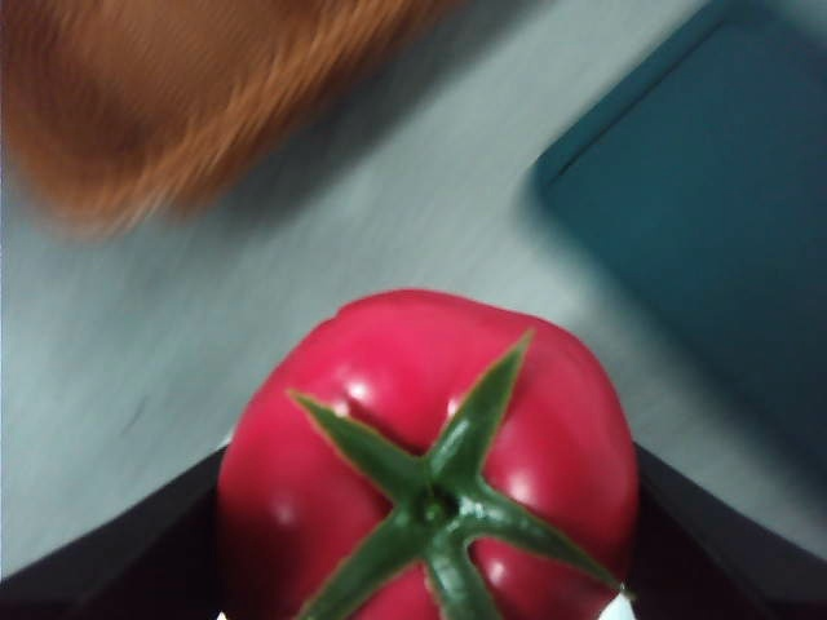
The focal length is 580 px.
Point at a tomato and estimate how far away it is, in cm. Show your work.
Position in the image: (432, 459)
Edge pixels: (225, 455), (633, 455)
Apparent span = 633 − 225 = 408 px
Actual span ≈ 6.6 cm
Depth = focal length × actual span / apparent span = 580 × 6.6 / 408 = 9.4 cm
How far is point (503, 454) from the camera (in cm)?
8.5
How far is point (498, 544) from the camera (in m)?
0.084
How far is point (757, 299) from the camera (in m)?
0.231
